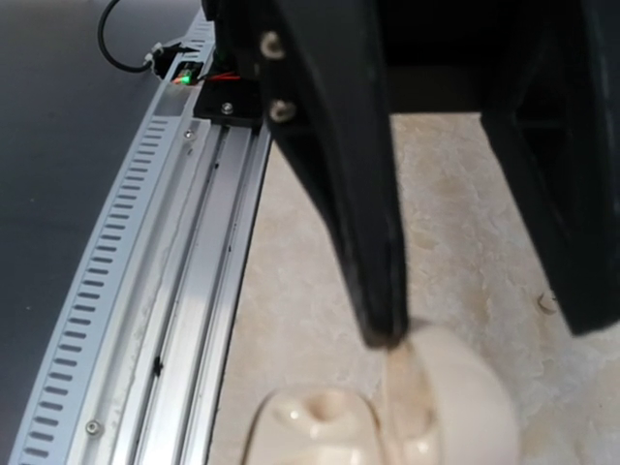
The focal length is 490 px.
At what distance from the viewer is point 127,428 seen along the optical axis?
29.8 cm

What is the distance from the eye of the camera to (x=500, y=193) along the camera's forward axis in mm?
440

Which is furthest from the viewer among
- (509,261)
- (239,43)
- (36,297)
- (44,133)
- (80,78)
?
(80,78)

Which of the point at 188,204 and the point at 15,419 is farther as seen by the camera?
the point at 188,204

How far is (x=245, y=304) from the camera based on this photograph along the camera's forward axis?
1.177 feet

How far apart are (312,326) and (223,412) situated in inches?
3.43

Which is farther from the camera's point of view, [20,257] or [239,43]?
[20,257]

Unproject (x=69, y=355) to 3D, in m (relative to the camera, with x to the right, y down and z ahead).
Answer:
(-0.167, 0.086, 0.324)

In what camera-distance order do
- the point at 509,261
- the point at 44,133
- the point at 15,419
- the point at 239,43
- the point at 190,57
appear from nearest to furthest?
1. the point at 239,43
2. the point at 15,419
3. the point at 509,261
4. the point at 44,133
5. the point at 190,57

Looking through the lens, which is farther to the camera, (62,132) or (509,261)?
(62,132)

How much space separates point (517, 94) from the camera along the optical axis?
0.11m

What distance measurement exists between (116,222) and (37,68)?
0.27m

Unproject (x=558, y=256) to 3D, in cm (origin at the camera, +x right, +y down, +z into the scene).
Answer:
(5.2, 0.5, 9.4)

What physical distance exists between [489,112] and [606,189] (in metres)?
0.06

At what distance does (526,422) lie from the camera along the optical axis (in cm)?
31.3

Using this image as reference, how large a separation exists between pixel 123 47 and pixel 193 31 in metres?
0.09

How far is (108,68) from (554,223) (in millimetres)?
539

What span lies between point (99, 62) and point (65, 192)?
7.89 inches

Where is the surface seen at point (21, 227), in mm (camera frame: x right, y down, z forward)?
(-241, -5, 386)

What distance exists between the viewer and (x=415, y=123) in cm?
49.1

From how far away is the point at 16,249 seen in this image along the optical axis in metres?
0.37

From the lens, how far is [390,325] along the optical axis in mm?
73

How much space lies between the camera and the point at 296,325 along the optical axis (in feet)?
1.15
